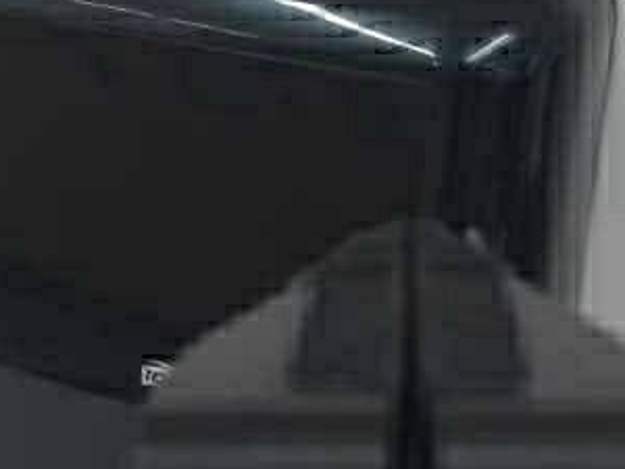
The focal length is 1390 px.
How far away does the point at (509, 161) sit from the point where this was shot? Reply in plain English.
I'd say 52.6 centimetres.
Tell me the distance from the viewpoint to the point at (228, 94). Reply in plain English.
It's about 54.2 centimetres away.
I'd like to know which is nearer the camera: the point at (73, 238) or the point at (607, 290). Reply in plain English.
The point at (73, 238), I think.
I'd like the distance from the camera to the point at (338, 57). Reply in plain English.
The point at (338, 57) sits about 52.1 centimetres away.
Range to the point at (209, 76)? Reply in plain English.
I'd estimate 54.3 centimetres.
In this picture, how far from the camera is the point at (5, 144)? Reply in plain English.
Looks like 59.2 centimetres.
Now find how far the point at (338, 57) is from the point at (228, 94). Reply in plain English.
Approximately 4.9 centimetres.
